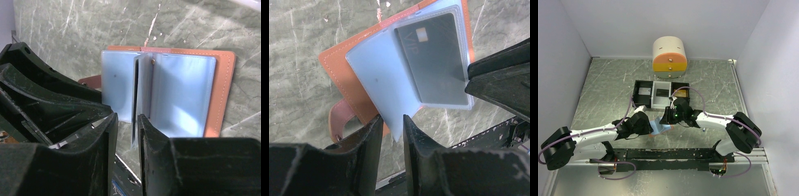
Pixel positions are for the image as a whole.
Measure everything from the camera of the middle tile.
> Which one is less deep in the scene, the surface at [359, 172] or the dark grey card at [434, 57]?
surface at [359, 172]
> From the viewpoint of this shot, is the surface at [328, 100] under 0.2 metres away?
yes
> Can you tell how far the surface at [485, 106] is from the camera in m? Number only.
0.262
> Who is nearer to the camera, the surface at [403, 185] or the surface at [468, 98]?
surface at [468, 98]
> depth from camera for the surface at [359, 102]
Give it in m. Number only.
0.143
> Find the depth of the surface at [387, 91]. Give it in m. Number only.
0.147
> Say how far the dark grey card at [434, 57] is from the surface at [403, 185]. Give it in m. Number only.
0.185
